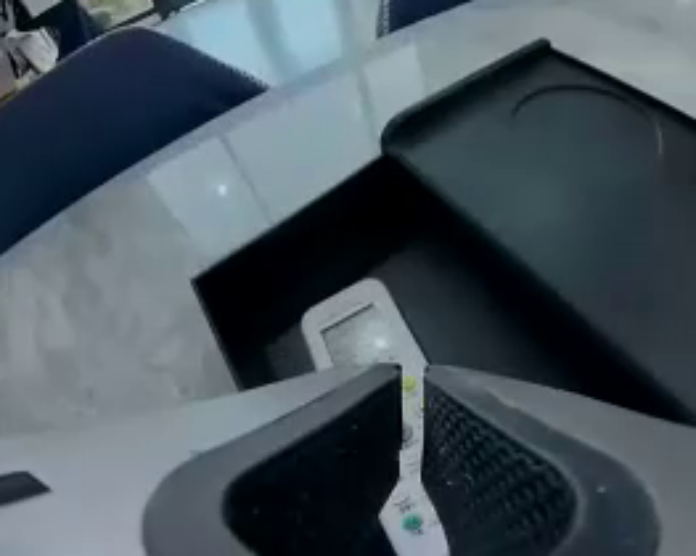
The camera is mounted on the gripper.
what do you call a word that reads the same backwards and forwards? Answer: a palindrome
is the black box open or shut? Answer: open
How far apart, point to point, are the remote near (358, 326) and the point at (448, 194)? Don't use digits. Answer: Three inches
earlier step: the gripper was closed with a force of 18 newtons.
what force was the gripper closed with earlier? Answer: it was closed with a force of 18 newtons.
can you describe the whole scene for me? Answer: a gripper with dark textured pads is holding a white handheld device with a small screen and coloured buttons, over an open black box. the box is on a shiny grey marbled table, with a black lid or tray beside it. dark blue chairs sit around the table's edge.
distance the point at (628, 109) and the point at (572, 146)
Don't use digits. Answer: Two inches
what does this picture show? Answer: it shows a robot-style gripper holding a white device with a screen at an open black container on a glossy table.
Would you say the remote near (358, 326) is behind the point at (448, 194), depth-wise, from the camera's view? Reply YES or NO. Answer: YES
